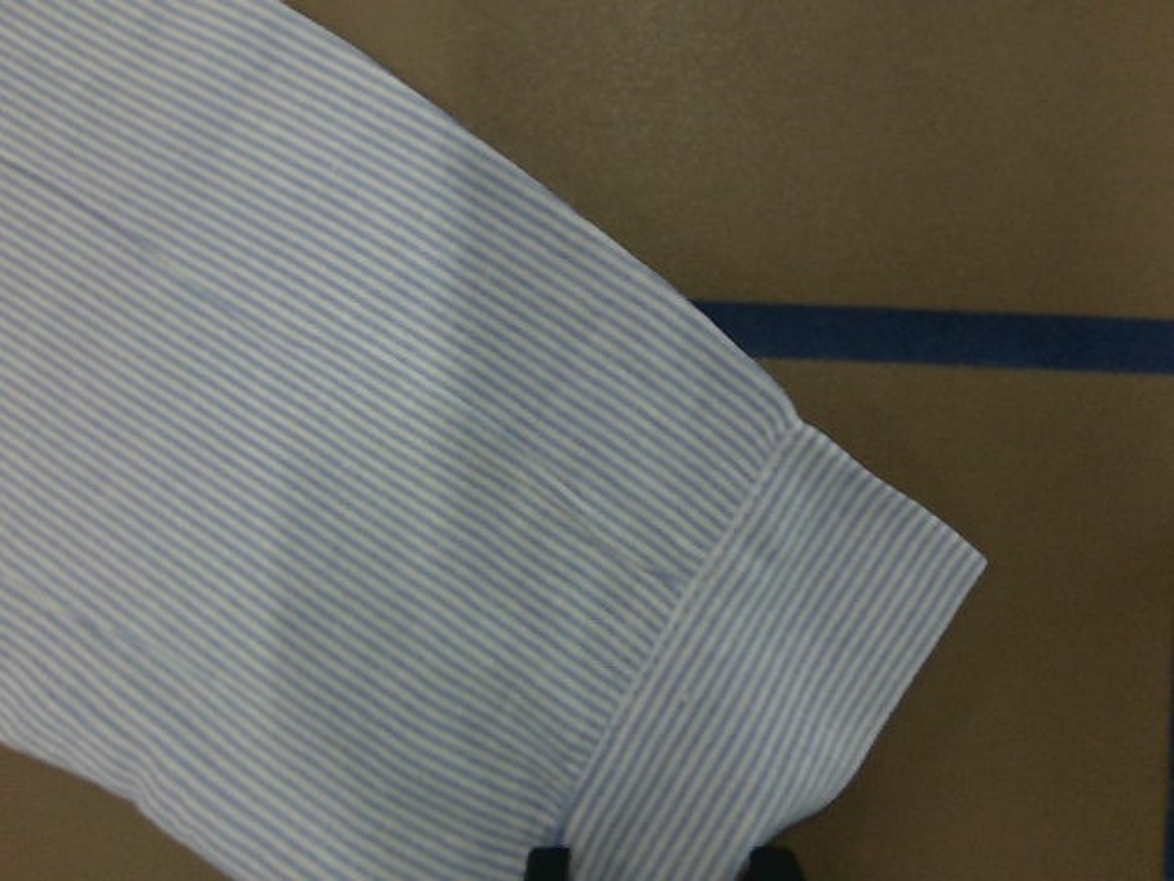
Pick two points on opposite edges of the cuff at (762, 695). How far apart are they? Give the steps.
Physical span ≈ 4.0 cm
Opposite edges: (663, 633), (860, 757)
Apparent span = √((860 − 663)² + (757 − 633)²) = 233 px
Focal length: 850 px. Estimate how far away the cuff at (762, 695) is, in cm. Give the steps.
Distance = focal length × physical span / apparent span = 850 × 4.0 / 233 = 14.6 cm
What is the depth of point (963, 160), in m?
0.15
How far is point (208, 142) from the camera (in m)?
0.16
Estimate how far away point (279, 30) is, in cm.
15.9
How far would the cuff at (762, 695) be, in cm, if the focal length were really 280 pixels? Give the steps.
Distance = focal length × physical span / apparent span = 280 × 4.0 / 233 = 4.8 cm
